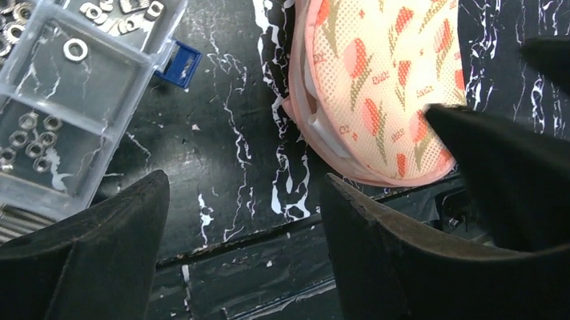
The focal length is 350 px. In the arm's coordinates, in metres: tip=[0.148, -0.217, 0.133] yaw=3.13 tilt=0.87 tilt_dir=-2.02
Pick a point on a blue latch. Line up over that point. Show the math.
Blue latch: pixel (180, 70)
Spot straight below the gripper: (173, 147)
Error right in the image ≈ -0.001 m
Error up in the image ≈ 0.054 m
Image right, in the arm's axes = (cos(yaw), sin(yaw)) = (cos(3.13), sin(3.13)) = (-1.000, 0.012)
Image up, in the arm's axes = (-sin(yaw), cos(yaw)) = (-0.012, -1.000)
Move = error right × image right + error up × image up = -0.001 × (-1.000, 0.012) + 0.054 × (-0.012, -1.000) = (0.000, -0.054) m
Target = tip + move = (0.148, -0.217) + (0.000, -0.054) = (0.148, -0.271) m
Distance to move = √(0.000² + (-0.054)²) = 0.054 m
Already lined up (within 0.02 m)? 0.054 ≥ 0.02, so no
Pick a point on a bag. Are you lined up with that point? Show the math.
Bag: pixel (375, 63)
Spot straight below the gripper: (173, 147)
Error right in the image ≈ 0.149 m
Error up in the image ≈ 0.064 m
Image right, in the arm's axes = (cos(yaw), sin(yaw)) = (cos(3.13), sin(3.13)) = (-1.000, 0.012)
Image up, in the arm's axes = (-sin(yaw), cos(yaw)) = (-0.012, -1.000)
Move = error right × image right + error up × image up = 0.149 × (-1.000, 0.012) + 0.064 × (-0.012, -1.000) = (-0.150, -0.062) m
Target = tip + move = (0.148, -0.217) + (-0.150, -0.062) = (-0.002, -0.279) m
Distance to move = √((-0.150)² + (-0.062)²) = 0.162 m
Lined up (within 0.02 m)? 0.162 ≥ 0.02, so no
